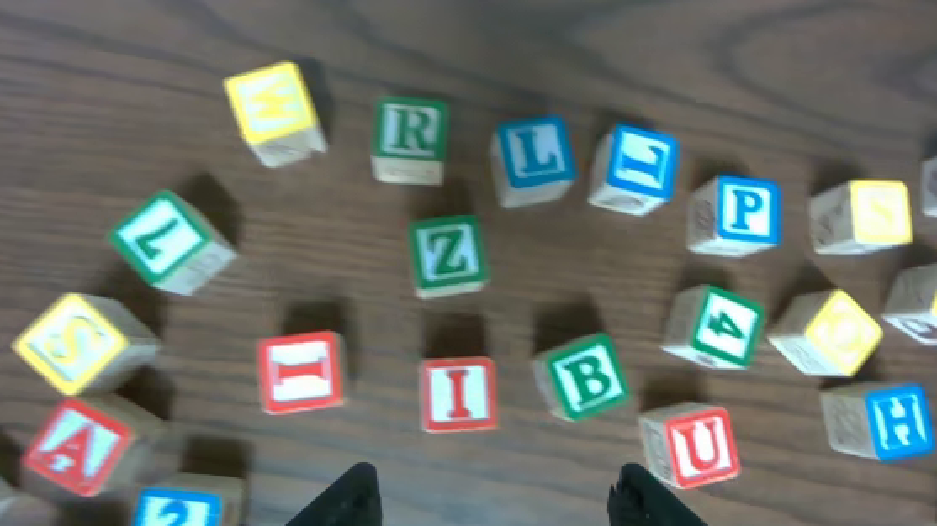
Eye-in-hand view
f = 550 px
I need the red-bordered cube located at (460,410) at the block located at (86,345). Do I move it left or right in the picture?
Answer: left
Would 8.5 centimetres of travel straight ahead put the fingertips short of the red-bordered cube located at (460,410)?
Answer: yes
